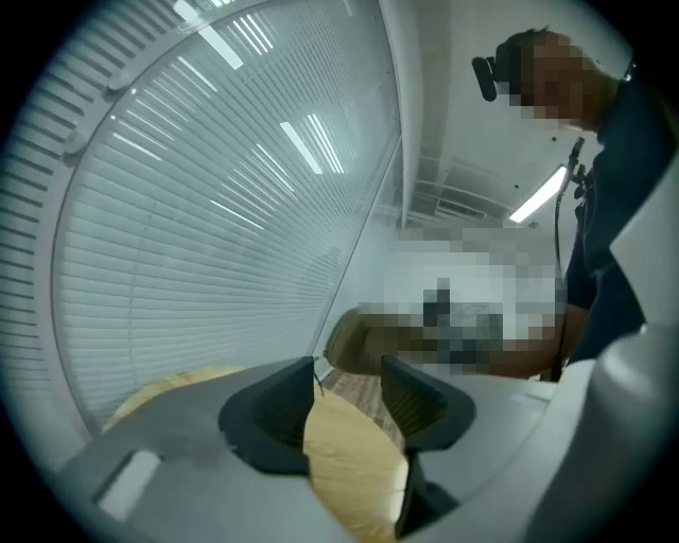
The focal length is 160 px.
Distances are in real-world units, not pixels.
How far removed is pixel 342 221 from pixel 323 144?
1.343 ft

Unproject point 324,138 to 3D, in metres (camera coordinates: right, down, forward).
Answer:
(-0.071, -0.497, 0.483)

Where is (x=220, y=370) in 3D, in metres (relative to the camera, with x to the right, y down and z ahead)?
(-0.413, 0.327, 0.409)

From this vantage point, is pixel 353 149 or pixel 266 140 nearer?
pixel 266 140

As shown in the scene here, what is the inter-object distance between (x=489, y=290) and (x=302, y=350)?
4006 millimetres

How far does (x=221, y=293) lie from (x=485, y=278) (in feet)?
14.268

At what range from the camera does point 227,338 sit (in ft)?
1.424

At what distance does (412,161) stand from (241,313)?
2.554 meters

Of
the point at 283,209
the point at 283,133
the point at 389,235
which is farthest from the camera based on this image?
the point at 389,235

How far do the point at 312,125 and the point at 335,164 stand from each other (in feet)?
0.689

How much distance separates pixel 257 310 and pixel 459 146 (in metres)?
3.141

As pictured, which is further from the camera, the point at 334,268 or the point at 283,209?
the point at 334,268

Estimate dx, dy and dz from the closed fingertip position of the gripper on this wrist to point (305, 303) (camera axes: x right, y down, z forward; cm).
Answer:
(-20.9, 10.7, 70.9)

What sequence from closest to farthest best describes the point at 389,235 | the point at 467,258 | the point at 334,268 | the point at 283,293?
the point at 283,293 < the point at 334,268 < the point at 389,235 < the point at 467,258

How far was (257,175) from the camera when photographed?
347 mm

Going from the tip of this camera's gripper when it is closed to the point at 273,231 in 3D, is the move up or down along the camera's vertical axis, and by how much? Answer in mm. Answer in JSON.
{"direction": "up", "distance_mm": 185}

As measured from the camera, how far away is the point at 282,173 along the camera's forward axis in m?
0.411

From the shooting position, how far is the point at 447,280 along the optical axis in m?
3.137

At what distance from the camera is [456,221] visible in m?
2.807

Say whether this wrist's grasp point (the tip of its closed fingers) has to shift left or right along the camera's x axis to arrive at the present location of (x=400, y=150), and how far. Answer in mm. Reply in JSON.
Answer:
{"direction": "right", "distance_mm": 551}

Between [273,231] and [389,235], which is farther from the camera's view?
[389,235]

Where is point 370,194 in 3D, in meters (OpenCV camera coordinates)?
(0.193, -0.560, 1.059)

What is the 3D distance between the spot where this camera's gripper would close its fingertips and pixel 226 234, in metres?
0.402

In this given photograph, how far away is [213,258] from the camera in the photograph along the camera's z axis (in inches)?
12.92

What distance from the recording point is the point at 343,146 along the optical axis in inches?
23.47

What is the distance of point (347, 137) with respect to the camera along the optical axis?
590 mm

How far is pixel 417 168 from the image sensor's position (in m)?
2.545
